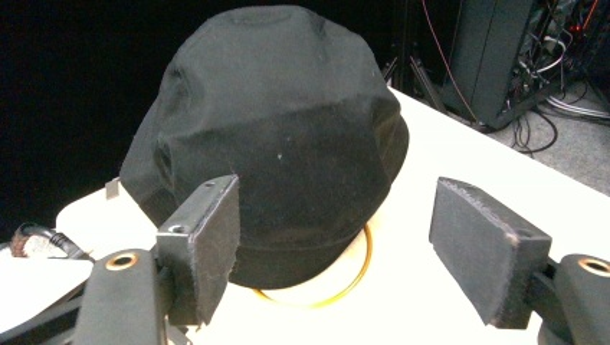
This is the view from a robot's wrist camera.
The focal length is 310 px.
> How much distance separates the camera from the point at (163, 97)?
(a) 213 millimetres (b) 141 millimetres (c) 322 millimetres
a
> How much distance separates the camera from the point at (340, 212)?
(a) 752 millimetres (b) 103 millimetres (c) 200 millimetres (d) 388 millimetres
c
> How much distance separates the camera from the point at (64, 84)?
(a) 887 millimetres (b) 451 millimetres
a
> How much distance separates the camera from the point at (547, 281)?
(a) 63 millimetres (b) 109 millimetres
a
